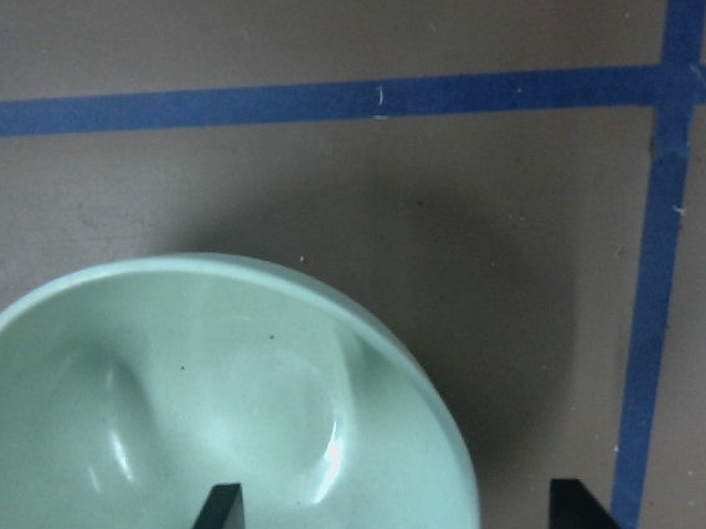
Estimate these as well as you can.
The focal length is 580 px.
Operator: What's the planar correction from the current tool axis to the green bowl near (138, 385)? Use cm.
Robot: 8.1 centimeters to the left; 2.4 centimeters up
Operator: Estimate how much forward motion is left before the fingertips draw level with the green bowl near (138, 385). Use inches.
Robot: Around 1.2 inches
